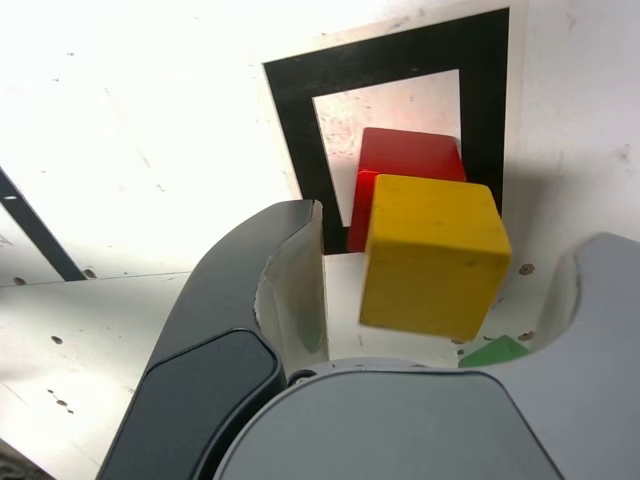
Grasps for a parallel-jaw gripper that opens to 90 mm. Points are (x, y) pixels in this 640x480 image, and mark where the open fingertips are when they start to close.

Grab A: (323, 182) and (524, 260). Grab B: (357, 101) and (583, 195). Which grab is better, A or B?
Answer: A

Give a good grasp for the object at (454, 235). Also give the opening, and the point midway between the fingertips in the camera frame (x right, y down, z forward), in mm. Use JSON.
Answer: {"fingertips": [[308, 222], [530, 272]], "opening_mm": 87, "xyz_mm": [39, 3, 148]}

